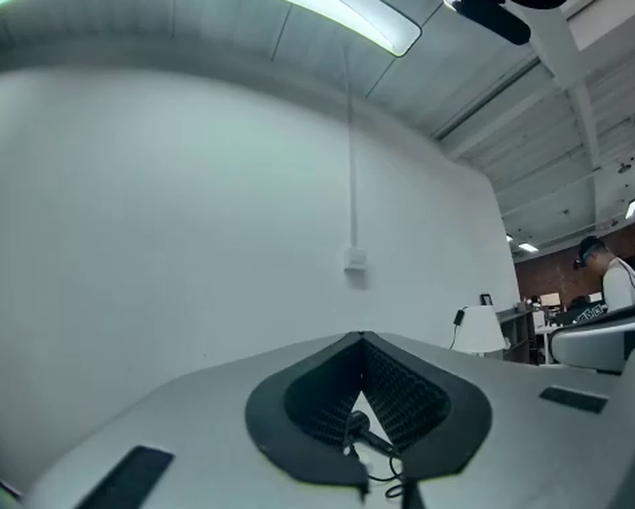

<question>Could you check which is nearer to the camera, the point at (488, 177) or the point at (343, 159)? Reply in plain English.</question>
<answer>The point at (343, 159) is the nearer one.</answer>
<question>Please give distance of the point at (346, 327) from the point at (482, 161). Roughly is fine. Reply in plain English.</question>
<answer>216 cm or so.</answer>
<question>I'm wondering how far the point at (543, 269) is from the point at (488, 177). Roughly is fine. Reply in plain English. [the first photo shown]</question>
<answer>That's roughly 320 cm.</answer>
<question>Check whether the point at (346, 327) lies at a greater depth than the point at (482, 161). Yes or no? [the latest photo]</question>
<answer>No</answer>
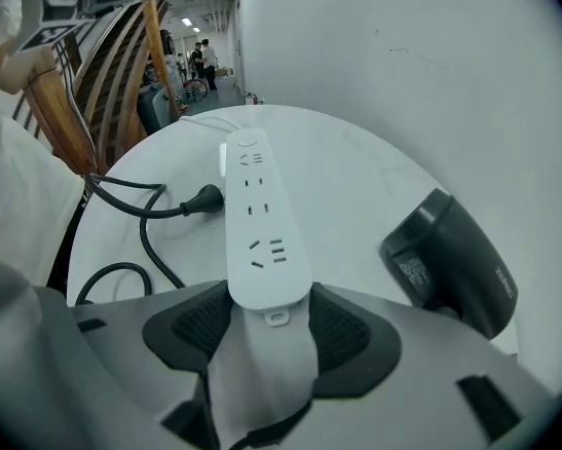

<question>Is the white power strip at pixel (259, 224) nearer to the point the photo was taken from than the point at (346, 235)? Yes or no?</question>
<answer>Yes</answer>
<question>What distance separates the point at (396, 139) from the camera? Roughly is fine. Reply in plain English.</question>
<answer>Around 27 cm.</answer>
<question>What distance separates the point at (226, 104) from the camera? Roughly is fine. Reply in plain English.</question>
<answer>About 206 cm.</answer>
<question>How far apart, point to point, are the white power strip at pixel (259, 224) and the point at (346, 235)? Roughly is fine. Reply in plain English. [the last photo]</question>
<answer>About 9 cm apart.</answer>
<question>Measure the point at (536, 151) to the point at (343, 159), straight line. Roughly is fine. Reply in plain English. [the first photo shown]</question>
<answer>It's about 221 cm.</answer>
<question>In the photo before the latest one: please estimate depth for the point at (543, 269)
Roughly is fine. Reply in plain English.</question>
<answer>268 cm from the camera.</answer>
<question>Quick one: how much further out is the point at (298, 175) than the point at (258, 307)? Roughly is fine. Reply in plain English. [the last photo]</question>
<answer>10 cm more distance.</answer>
